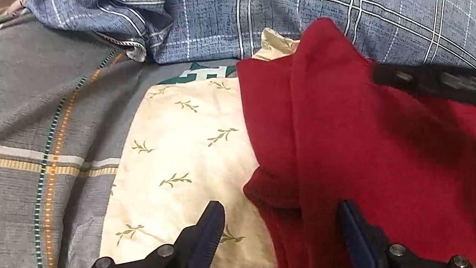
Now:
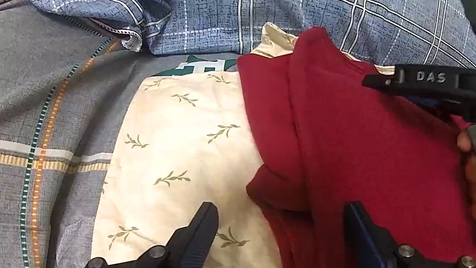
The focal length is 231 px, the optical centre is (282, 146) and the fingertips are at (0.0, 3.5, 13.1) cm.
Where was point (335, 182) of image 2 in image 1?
[329, 181]
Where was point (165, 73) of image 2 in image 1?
[170, 81]
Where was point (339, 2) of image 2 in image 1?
[335, 4]
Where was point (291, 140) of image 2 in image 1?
[287, 141]
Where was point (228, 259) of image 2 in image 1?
[224, 253]
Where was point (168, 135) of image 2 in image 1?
[171, 140]
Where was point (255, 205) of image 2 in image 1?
[251, 204]
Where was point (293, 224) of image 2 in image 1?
[287, 221]
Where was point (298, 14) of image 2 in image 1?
[295, 18]
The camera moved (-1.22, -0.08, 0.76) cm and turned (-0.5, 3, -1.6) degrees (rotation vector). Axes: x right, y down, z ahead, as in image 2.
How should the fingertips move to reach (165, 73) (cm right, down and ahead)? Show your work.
Same point in image 1: (170, 81)
Lens distortion: too large to triangulate
Depth ≈ 22.3 cm
Right of the camera ≈ -12.9 cm
Down from the camera ≈ -8.0 cm
Offset = (right, down, depth) − fingertips = (-12.9, -8.0, 22.3) − (0.0, 3.5, 13.1) = (-12.9, -11.5, 9.2) cm
Would closing now pinch that exact spot? no
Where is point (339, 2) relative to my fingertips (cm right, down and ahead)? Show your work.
Same point in image 1: (335, 4)
Lens distortion: too large to triangulate
Depth ≈ 24.3 cm
Right of the camera ≈ 7.2 cm
Down from the camera ≈ -18.0 cm
Offset = (right, down, depth) − fingertips = (7.2, -18.0, 24.3) − (0.0, 3.5, 13.1) = (7.2, -21.5, 11.2) cm
Would closing now pinch that exact spot? no
